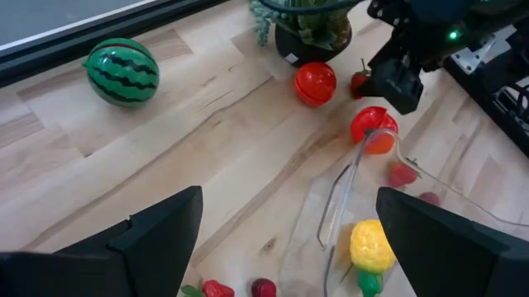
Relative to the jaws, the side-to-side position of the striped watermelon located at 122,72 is 5.4 in left.
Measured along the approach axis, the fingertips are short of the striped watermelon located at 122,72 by 5.6 in.
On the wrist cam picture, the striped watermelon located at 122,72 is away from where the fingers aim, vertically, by 1.6 in up.
